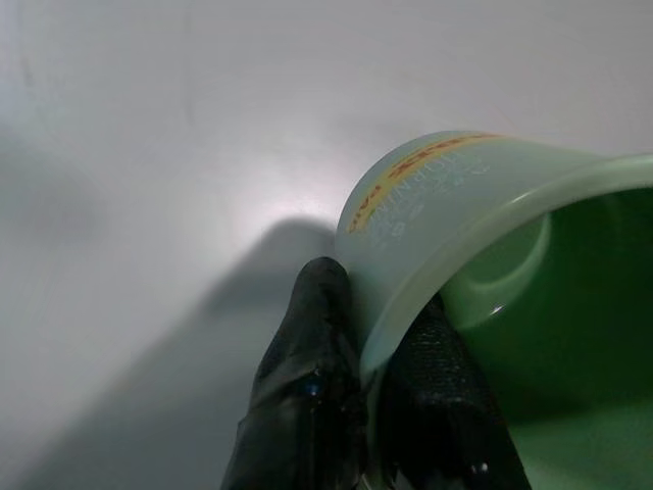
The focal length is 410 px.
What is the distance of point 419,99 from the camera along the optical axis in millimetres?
192

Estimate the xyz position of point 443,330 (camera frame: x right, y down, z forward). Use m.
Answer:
(0.018, 0.014, 0.066)

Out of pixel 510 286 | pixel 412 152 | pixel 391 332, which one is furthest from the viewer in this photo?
pixel 510 286

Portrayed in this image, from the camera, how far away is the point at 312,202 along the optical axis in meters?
0.165

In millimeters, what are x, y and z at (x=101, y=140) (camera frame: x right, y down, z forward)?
(-82, -37, 150)

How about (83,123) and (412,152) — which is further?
(83,123)

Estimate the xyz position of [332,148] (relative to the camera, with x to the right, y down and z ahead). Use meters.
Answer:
(0.002, -0.038, 0.169)

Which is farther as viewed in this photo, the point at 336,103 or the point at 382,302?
the point at 336,103

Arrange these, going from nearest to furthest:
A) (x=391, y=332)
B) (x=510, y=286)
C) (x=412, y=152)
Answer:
(x=391, y=332) < (x=412, y=152) < (x=510, y=286)

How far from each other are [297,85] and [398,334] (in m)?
0.130

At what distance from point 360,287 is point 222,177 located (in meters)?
0.102

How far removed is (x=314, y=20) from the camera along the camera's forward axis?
173mm

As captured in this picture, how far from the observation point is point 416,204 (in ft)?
0.265

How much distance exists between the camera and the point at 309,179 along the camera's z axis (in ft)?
0.544

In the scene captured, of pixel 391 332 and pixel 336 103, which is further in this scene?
pixel 336 103

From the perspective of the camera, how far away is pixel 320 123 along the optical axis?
0.169 m

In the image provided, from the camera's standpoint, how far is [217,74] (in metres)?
0.159

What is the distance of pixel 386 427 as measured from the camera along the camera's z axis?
0.065 m

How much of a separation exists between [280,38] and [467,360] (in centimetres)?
15.0

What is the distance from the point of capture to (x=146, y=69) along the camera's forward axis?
0.514 feet

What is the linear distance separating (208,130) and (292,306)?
0.112 metres

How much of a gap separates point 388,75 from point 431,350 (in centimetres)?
15.4

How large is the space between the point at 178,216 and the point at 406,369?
0.395 feet
